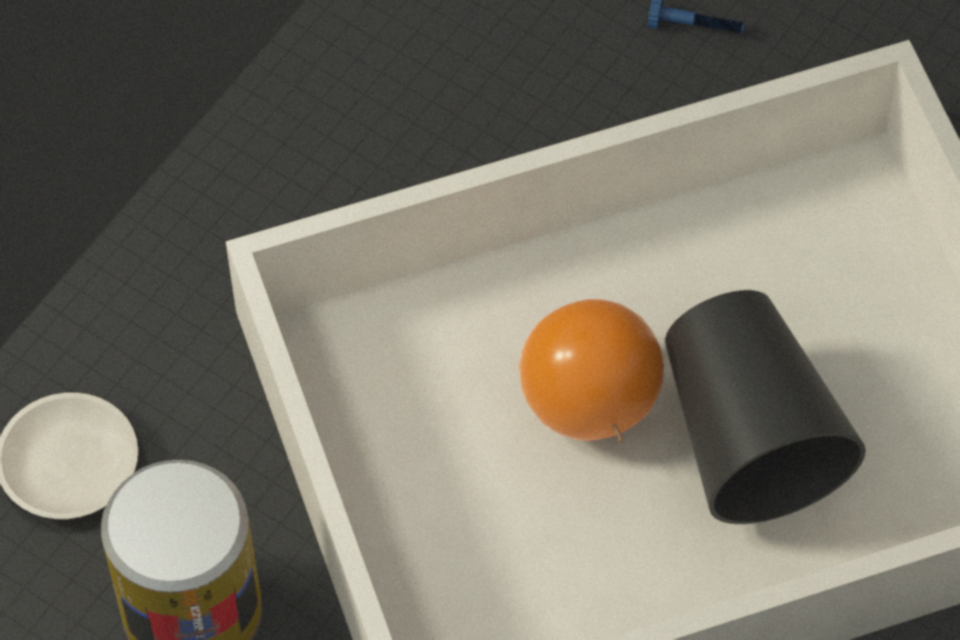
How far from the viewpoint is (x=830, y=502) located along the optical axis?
5.701 ft

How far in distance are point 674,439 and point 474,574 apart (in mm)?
136

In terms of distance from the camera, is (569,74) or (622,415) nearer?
(622,415)

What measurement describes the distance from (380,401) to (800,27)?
351 millimetres

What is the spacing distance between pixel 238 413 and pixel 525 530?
0.572 ft

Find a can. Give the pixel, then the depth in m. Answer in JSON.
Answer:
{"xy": [182, 555], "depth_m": 1.607}

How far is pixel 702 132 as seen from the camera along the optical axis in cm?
178.9

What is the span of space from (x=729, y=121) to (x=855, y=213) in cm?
9.9

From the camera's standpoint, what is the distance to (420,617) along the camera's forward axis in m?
1.706

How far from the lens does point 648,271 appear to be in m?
1.812

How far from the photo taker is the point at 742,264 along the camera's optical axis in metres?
1.814

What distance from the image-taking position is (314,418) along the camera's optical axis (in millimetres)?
1767

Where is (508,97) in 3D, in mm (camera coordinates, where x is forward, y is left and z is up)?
(1876, -17, 130)

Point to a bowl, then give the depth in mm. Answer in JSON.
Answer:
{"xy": [66, 455], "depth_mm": 1755}

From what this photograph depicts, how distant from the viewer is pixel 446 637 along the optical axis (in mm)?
1700

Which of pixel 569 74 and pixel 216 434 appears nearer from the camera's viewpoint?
pixel 216 434

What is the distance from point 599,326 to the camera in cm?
170.5

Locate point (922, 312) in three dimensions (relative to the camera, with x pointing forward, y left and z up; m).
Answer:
(1.797, -0.247, 0.004)

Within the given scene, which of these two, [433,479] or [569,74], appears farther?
[569,74]
